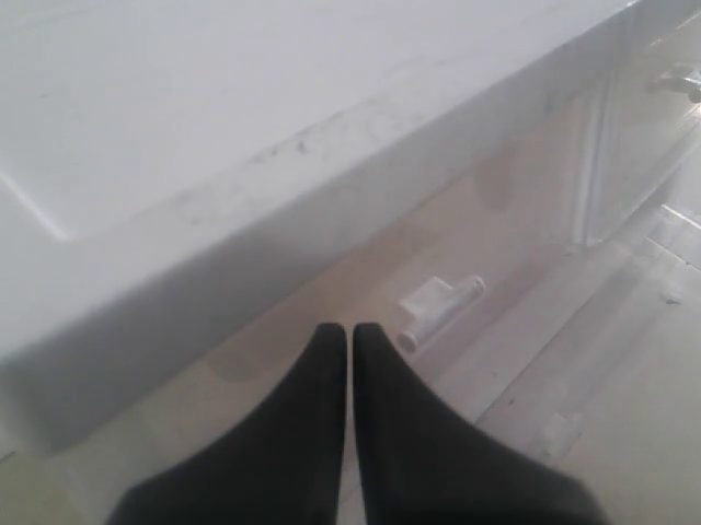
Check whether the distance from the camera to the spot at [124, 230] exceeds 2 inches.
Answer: Yes.
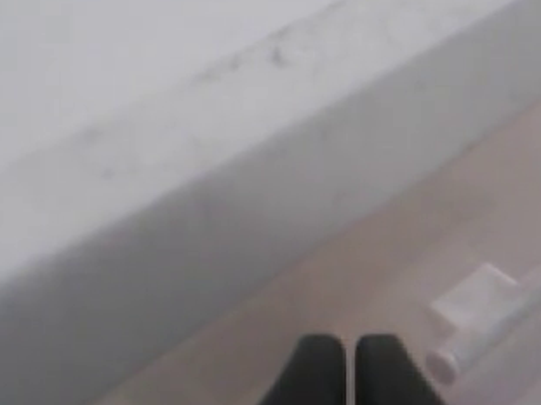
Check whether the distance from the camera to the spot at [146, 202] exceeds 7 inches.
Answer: No.
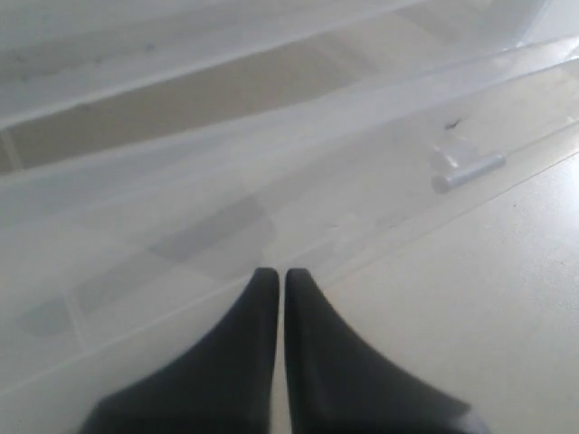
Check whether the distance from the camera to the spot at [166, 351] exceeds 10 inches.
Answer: No.
